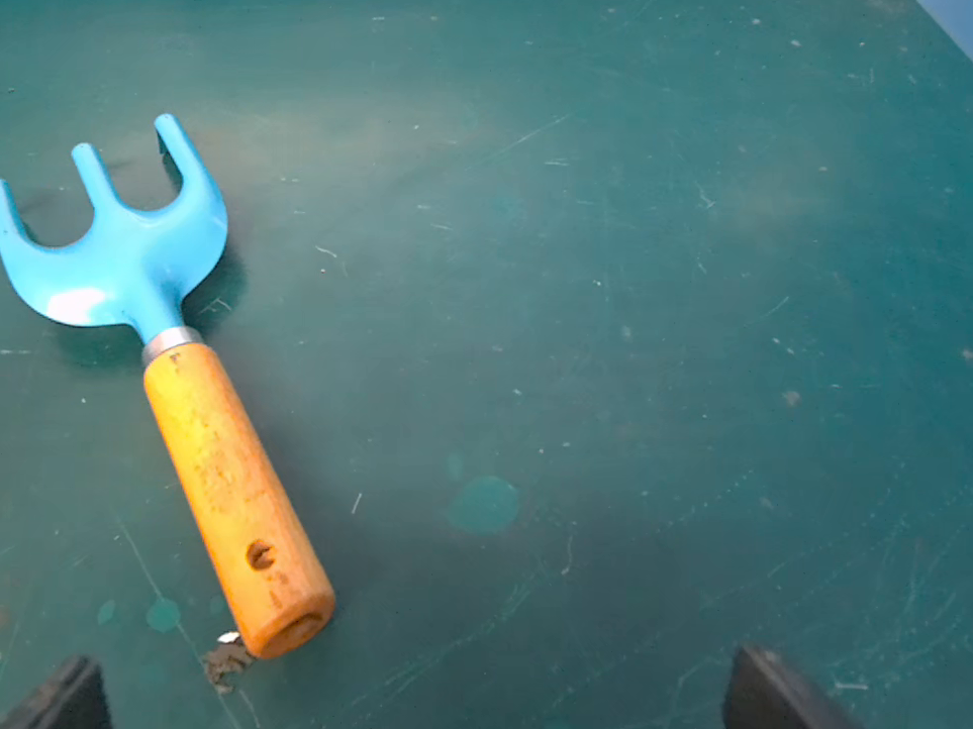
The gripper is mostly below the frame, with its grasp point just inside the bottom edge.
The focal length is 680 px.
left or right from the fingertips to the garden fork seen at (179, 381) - Left
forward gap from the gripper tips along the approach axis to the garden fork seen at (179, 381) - 10 centimeters
